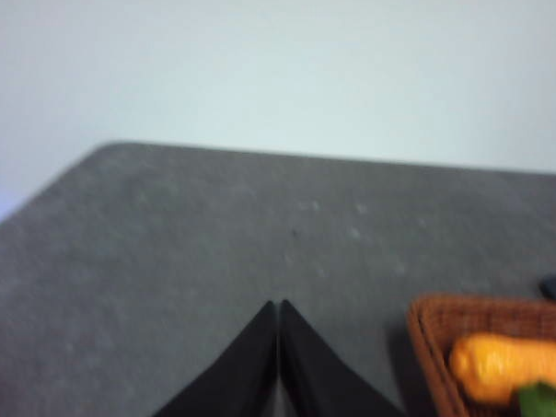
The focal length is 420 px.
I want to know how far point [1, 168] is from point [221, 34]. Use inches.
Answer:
19.5
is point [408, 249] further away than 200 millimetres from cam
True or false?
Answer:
true
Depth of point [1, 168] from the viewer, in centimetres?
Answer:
80.5
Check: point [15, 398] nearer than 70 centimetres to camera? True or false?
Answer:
true
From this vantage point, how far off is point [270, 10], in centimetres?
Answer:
66.4
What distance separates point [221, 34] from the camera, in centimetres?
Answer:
68.4
